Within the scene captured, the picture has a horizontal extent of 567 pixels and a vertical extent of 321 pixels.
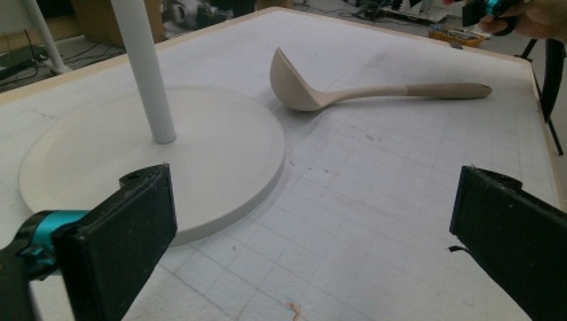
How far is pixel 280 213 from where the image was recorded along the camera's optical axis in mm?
213

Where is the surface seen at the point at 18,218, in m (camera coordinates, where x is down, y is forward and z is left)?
(0.039, 0.195, 0.180)

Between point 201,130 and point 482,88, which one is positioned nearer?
point 201,130

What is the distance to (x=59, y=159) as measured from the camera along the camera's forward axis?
0.226 meters

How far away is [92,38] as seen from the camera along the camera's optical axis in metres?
2.152

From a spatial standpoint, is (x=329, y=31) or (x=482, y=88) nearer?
(x=482, y=88)

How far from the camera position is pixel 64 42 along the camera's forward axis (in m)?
2.110

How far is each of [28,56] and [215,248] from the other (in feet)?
7.619

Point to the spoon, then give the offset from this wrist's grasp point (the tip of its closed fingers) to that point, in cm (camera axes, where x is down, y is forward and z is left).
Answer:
(348,94), offset (-8.6, 23.0, -6.7)

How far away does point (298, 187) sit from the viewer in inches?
9.21

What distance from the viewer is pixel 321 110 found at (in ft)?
1.089

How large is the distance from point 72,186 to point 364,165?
231mm

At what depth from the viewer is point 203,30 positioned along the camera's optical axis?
52.6cm

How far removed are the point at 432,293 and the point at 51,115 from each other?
1.202 feet

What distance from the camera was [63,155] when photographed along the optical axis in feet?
0.753

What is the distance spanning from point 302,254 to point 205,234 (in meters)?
0.065

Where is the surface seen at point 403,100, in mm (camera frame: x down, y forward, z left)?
(-75, 362, -149)

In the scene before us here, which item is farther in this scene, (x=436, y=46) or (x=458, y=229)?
(x=436, y=46)
